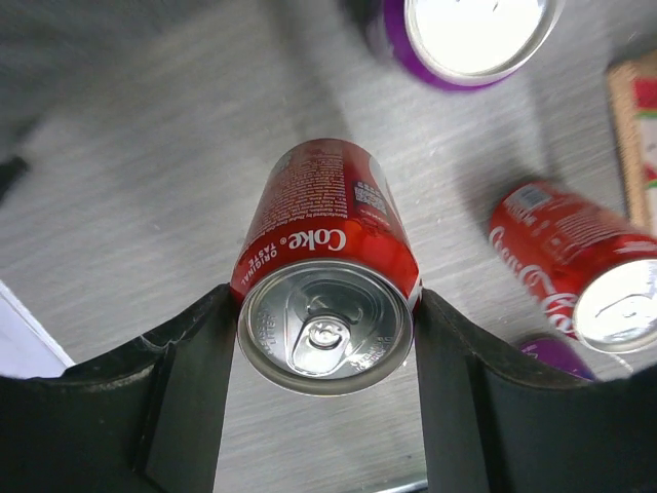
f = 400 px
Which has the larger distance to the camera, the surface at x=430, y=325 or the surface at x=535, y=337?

The surface at x=535, y=337

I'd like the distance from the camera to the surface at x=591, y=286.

19 cm

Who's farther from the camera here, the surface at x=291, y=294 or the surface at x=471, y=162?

The surface at x=471, y=162

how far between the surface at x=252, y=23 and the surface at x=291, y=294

19 cm

